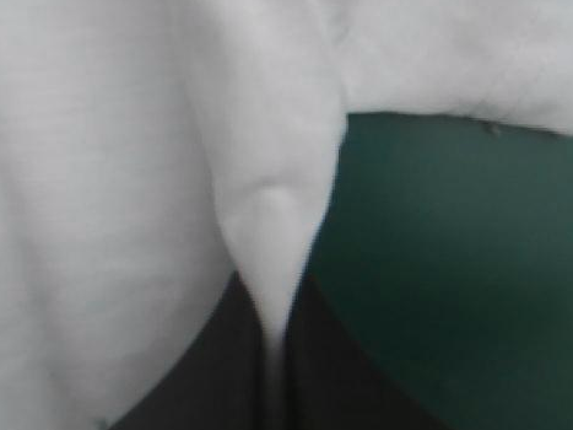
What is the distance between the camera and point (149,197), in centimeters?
12.9 cm.

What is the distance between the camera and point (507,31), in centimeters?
12.3 cm.

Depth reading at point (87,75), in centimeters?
12.9 cm.

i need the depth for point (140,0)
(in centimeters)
12.6 cm.

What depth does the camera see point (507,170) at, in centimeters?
13.1 cm.

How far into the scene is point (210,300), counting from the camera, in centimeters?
13.7 cm.

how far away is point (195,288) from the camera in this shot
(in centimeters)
13.6 cm.

